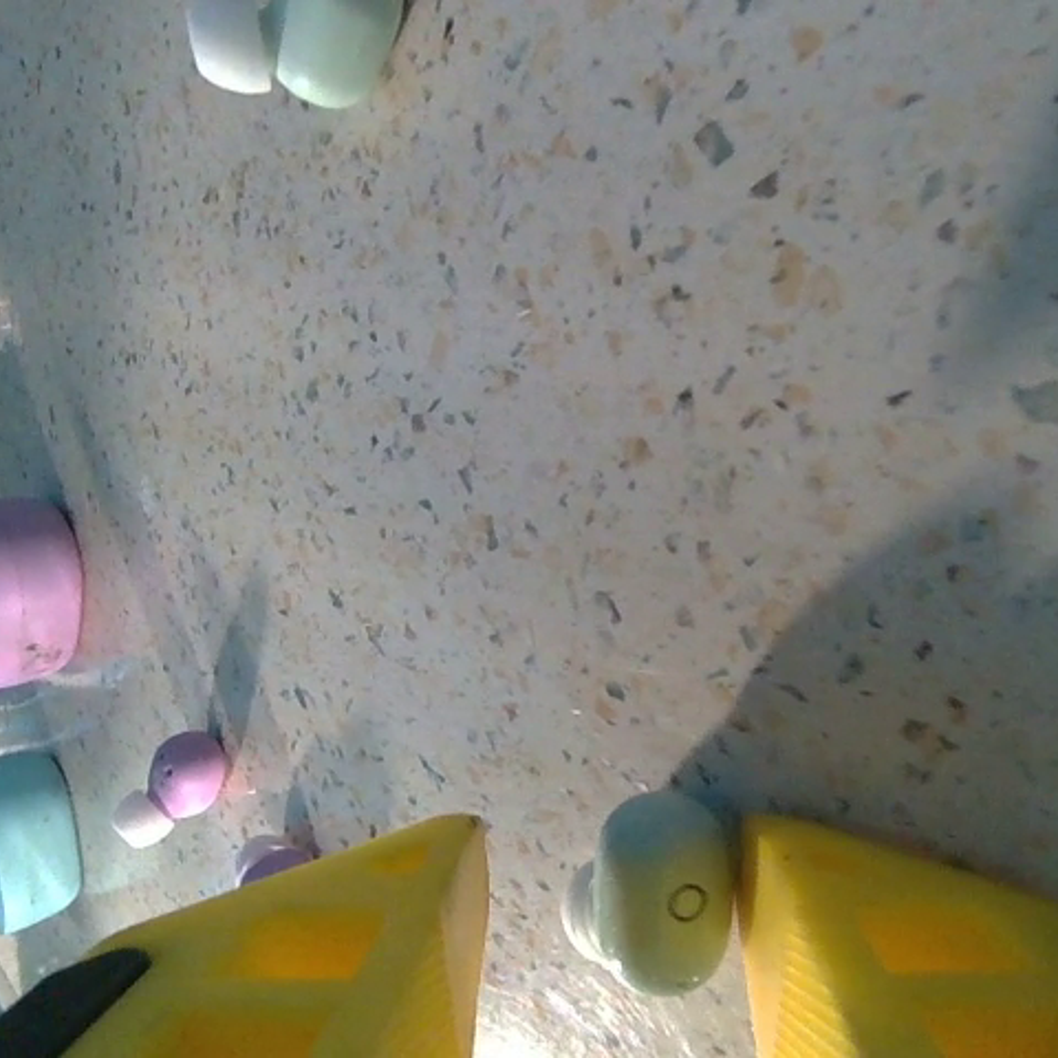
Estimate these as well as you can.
Which one is closer to the lens, the light blue case at column 18, row 838 or the purple case at column 12, row 591, in this image? Tell me briefly.

Going with the purple case.

35 millimetres of clearance, enough for the mint earbud? Return a boolean.

true

